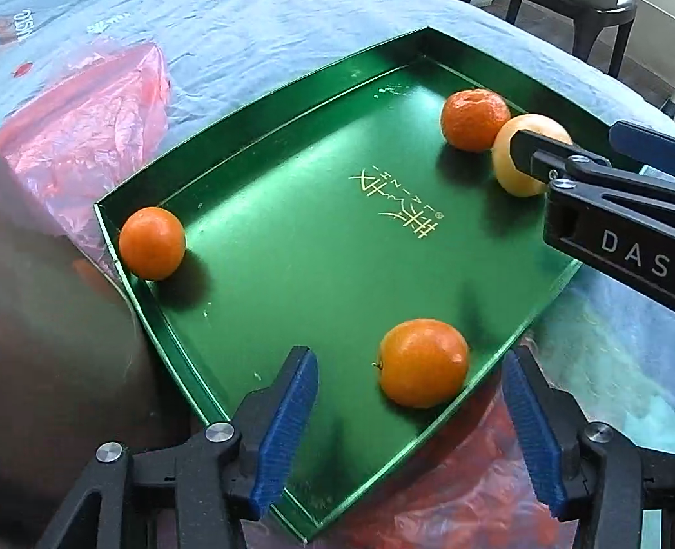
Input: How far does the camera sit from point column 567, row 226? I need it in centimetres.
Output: 10 cm.
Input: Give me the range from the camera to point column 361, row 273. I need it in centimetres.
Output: 21 cm.
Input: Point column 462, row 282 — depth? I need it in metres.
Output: 0.20 m.
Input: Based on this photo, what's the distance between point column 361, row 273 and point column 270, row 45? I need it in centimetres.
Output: 28 cm.
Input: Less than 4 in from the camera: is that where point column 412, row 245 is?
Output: No.
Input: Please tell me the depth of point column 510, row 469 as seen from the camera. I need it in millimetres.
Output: 137 mm.
